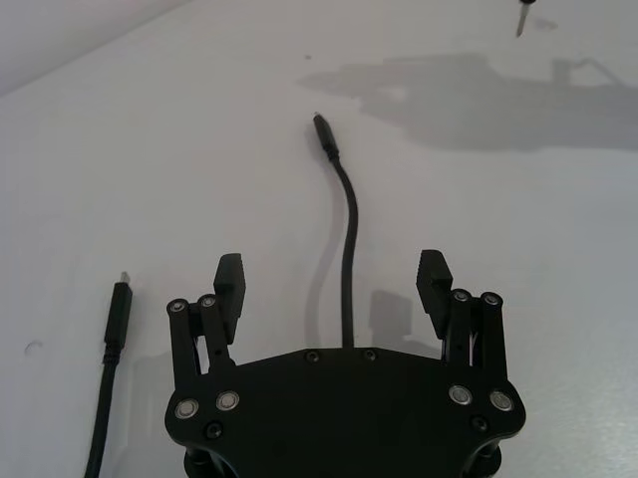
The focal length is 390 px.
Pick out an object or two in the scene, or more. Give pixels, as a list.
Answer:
- cable (351, 229)

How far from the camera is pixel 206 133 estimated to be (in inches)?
10.75

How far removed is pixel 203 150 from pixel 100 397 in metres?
0.161

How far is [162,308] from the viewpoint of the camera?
0.208 metres

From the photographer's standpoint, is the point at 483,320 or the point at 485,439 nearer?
the point at 485,439

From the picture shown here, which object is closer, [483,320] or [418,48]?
[483,320]

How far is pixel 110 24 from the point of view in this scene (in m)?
0.380

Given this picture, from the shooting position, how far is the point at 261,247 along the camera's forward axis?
0.710 ft

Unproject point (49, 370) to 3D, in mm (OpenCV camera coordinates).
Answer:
(-139, 68, 201)

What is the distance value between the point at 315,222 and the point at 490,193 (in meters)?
0.095

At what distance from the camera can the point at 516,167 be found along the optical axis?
213 millimetres

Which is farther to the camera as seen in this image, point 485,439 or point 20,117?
point 20,117

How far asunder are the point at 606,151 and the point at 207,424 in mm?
234

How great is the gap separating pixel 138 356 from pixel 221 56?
24.4 cm

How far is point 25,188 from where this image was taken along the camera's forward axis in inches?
10.94

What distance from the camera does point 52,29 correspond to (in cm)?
34.7

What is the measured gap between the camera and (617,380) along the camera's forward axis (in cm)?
15.2

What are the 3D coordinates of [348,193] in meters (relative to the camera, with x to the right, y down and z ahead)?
(0.017, -0.026, 0.219)
